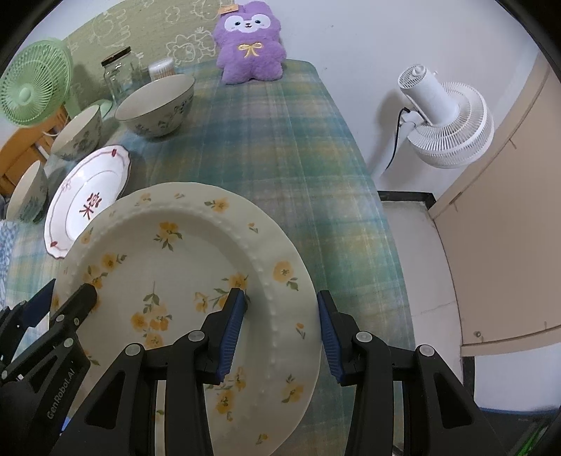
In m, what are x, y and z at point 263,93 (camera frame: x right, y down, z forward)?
(-0.026, -0.258, 0.317)

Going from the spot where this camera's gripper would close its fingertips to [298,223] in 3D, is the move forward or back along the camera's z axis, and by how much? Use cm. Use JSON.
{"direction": "forward", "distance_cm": 8.3}

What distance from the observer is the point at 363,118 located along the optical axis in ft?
1.97

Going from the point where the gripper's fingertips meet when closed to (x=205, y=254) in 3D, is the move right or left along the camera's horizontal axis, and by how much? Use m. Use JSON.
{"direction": "left", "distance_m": 0.050}

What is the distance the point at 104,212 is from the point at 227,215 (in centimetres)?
11.2

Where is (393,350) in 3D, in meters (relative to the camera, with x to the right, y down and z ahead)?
(0.047, 0.045, 0.071)

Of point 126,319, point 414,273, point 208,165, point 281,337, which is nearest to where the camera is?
point 281,337

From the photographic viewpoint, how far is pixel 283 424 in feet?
0.26

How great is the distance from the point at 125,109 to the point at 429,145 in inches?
25.22

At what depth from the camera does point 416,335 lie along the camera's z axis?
2.713 ft

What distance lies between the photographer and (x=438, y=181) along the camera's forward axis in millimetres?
925

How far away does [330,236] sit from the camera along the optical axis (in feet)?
0.68

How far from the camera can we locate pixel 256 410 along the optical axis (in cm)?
8.4

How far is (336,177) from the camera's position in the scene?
0.24 meters

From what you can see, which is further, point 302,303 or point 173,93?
point 173,93

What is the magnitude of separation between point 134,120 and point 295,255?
0.843ft

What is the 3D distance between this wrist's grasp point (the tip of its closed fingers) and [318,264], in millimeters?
76

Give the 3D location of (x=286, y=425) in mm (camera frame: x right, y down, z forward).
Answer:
(4, 93, 79)

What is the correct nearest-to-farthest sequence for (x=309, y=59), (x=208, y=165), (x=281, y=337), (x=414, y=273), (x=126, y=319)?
(x=281, y=337) → (x=126, y=319) → (x=208, y=165) → (x=309, y=59) → (x=414, y=273)

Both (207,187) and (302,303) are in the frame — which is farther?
(207,187)

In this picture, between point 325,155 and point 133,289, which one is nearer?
point 133,289

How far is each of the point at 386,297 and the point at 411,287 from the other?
3.116 ft

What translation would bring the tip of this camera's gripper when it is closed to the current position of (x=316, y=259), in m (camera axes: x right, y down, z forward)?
(0.034, -0.019, 0.068)

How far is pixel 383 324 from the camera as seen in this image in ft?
0.56

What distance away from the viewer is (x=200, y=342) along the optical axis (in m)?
0.07

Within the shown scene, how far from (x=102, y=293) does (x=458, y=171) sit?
1.33m

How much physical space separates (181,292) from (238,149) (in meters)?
0.19
